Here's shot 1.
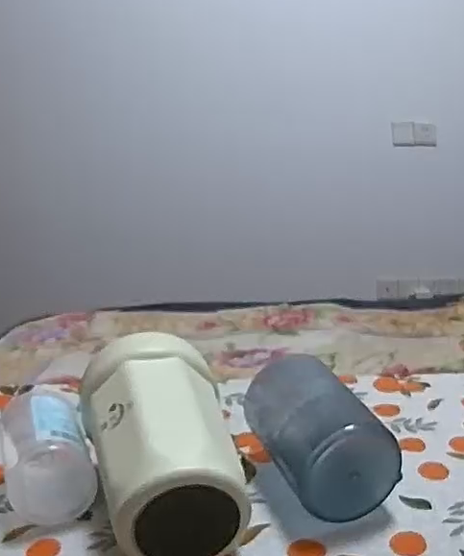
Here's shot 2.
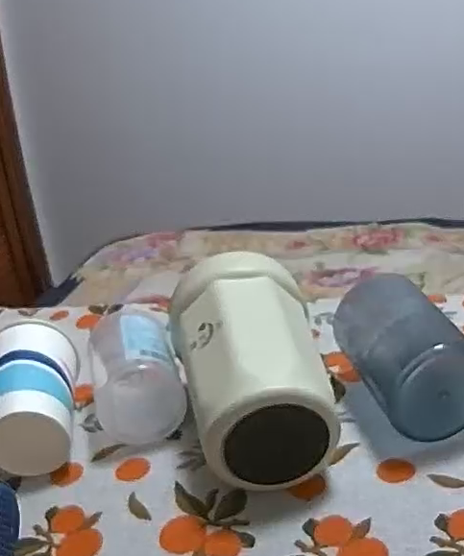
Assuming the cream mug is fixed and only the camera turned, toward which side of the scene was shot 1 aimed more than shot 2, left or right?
right
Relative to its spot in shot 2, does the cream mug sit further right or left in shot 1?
left
